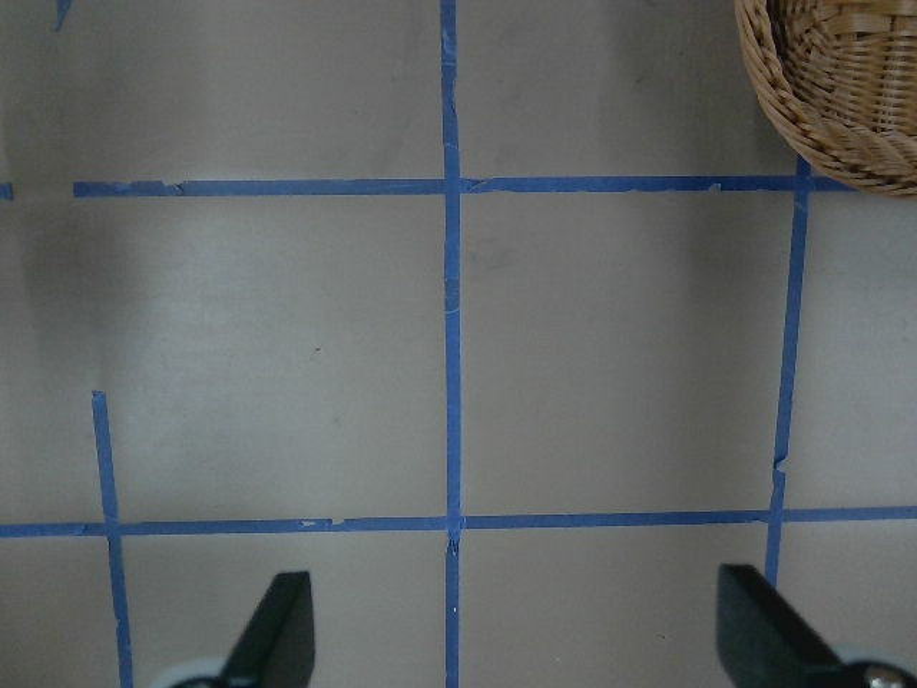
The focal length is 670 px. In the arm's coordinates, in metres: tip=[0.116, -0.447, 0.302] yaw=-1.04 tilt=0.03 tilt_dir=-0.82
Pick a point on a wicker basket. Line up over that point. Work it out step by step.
Wicker basket: pixel (833, 63)
Going straight down, the gripper lands at: (469, 381)
Offset right in the picture ≈ 0.237 m
Offset up in the picture ≈ 0.202 m
Picture right, in the arm's axes = (cos(yaw), sin(yaw)) = (cos(-1.04), sin(-1.04)) = (0.506, -0.862)
Picture up, in the arm's axes = (-sin(yaw), cos(yaw)) = (0.862, 0.506)
Move = offset right × picture right + offset up × picture up = 0.237 × (0.506, -0.862) + 0.202 × (0.862, 0.506) = (0.294, -0.102) m
New position = tip + move = (0.116, -0.447) + (0.294, -0.102) = (0.410, -0.549) m
Distance to move = √(0.294² + (-0.102)²) = 0.311 m
Already lined up (within 0.02 m)? 0.311 ≥ 0.02, so no
